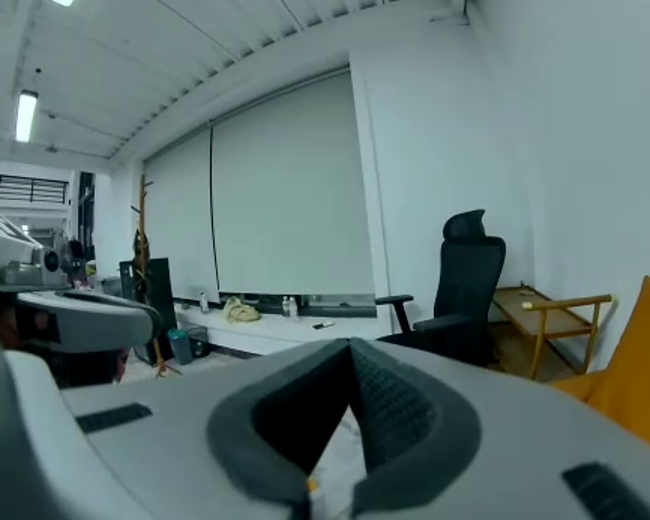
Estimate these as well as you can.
**Question:** is the point at (x=403, y=245) further away than 0.81 meters from cam
(yes/no)
**Answer:** Yes.

**Question:** For this image, determine the depth of the point at (x=530, y=185). In m, please.
**Answer:** 0.95 meters.

**Question:** Depth reading at the point at (x=201, y=235)? In m, please.
**Answer:** 2.43 meters.

**Question:** Depth of the point at (x=344, y=145) from the viewer? In m, please.
**Answer:** 1.65 meters.

